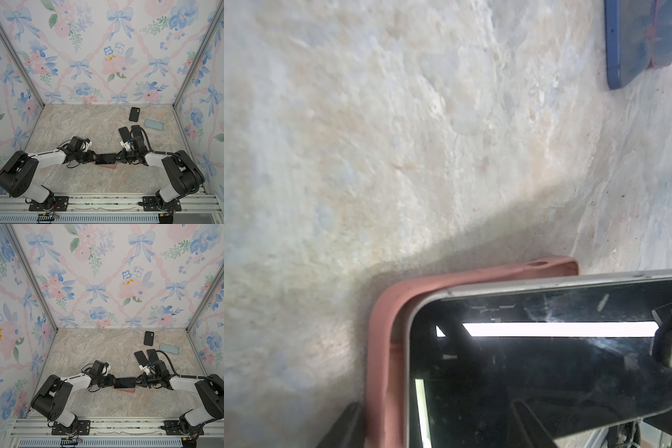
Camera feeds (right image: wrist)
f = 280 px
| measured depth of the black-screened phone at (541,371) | 114 mm. |
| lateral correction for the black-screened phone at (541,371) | 44 mm to the right. |
